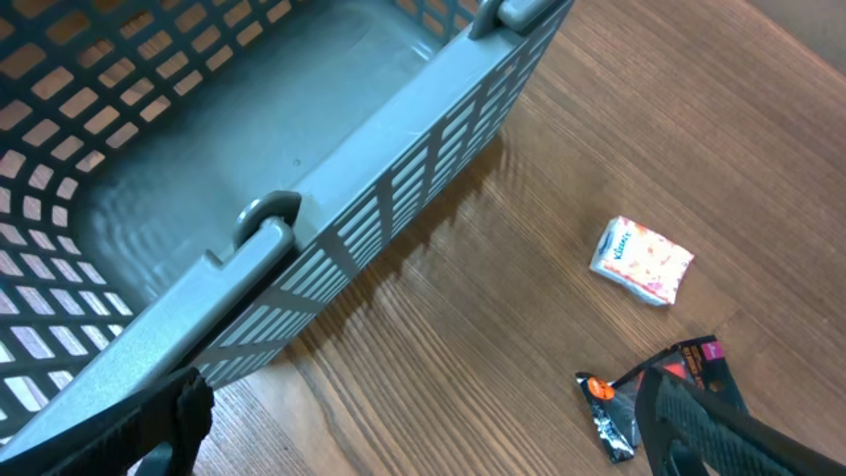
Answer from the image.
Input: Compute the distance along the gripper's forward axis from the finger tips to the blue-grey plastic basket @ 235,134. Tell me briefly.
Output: The blue-grey plastic basket @ 235,134 is 12.7 inches ahead.
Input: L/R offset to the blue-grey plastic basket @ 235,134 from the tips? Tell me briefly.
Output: 6.8 inches left or so.
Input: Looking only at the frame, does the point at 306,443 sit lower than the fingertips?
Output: Yes.
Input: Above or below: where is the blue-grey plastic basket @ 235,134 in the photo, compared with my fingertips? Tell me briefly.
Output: The blue-grey plastic basket @ 235,134 appears above the fingertips in the photo.
